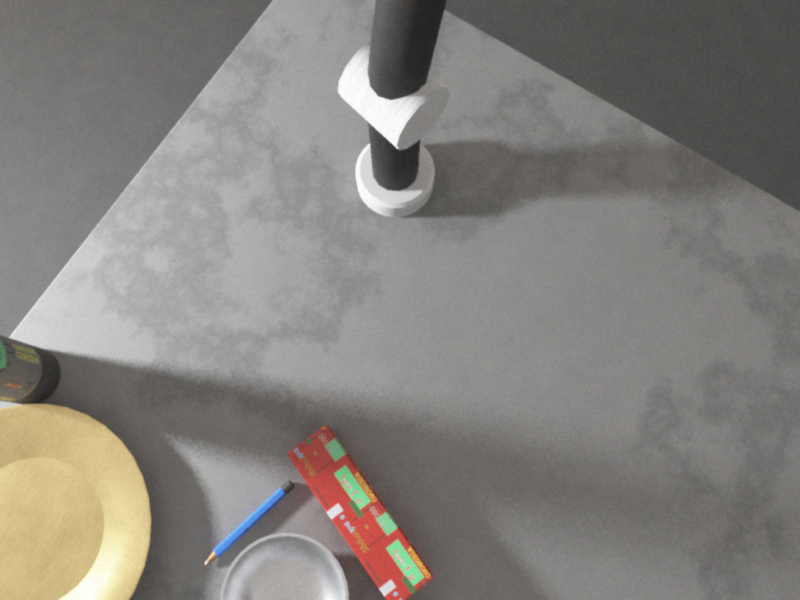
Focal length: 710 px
From the lens, the pencil at column 251, row 521 is about 70.1 cm away.
In camera coordinates, the box at column 360, row 515 has a depth of 67.6 cm.
The photo places the spot at pixel column 283, row 533 at a depth of 67.9 cm.
The z-distance from the camera to the spot at pixel column 217, row 555 is 69.4 cm.
From the pencil at column 251, row 521 to the box at column 360, row 515 it is 11.3 cm.
Measured from the camera, the spot at pixel column 381, row 559 is 66.7 cm away.
